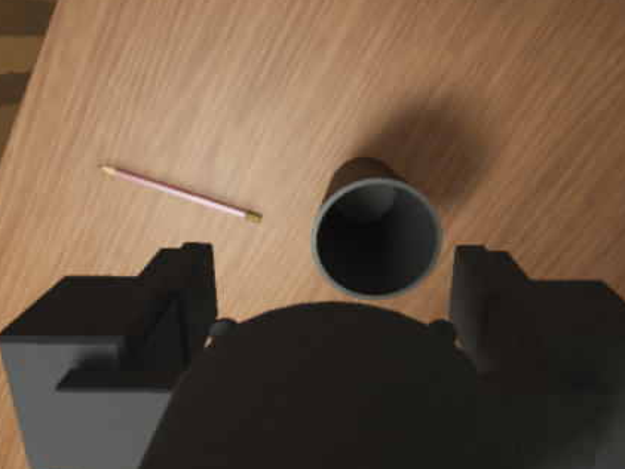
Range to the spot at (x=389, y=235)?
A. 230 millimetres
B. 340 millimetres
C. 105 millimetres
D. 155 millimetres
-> B. 340 millimetres
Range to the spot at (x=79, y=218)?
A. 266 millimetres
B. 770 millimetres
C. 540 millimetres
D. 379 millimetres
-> D. 379 millimetres
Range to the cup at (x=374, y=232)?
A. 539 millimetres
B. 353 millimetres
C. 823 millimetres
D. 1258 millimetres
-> B. 353 millimetres
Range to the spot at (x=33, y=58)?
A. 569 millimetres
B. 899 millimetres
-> B. 899 millimetres
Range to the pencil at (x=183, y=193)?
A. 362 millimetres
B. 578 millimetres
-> A. 362 millimetres
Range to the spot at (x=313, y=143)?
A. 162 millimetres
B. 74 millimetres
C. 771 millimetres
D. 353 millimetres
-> D. 353 millimetres
